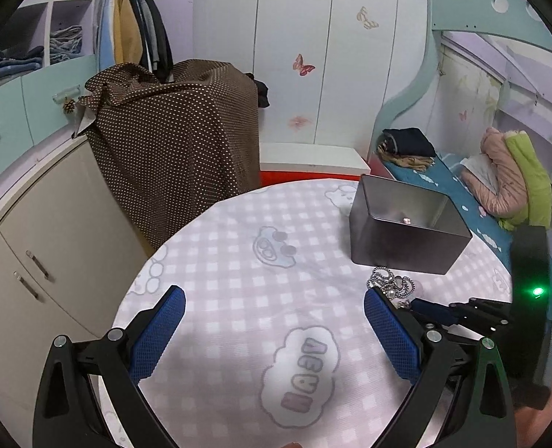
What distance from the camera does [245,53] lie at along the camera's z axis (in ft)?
3.15

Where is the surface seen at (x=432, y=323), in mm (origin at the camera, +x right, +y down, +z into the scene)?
(140, 89, 151)

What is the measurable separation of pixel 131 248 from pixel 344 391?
0.95 meters

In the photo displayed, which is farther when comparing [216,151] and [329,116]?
[329,116]

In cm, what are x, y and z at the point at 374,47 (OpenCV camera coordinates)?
(56.3, -100.9, 89.6)

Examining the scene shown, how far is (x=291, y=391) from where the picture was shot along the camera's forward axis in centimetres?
14.2

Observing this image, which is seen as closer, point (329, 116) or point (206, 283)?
point (206, 283)

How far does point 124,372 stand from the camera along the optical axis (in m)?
0.04

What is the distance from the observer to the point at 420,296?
0.21 meters

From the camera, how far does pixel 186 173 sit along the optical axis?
602 mm

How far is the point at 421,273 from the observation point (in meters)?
0.23

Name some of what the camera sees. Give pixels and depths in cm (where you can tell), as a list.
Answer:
- beige cabinet (37, 245)
- brown dotted cloth (176, 143): 55.2 cm

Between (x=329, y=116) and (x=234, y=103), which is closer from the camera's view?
(x=234, y=103)

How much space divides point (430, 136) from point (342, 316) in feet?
5.30

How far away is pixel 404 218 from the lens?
29.5cm

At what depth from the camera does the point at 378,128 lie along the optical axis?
3.989 feet

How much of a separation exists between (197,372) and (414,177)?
123.0 cm

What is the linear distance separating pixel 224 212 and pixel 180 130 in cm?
37.2
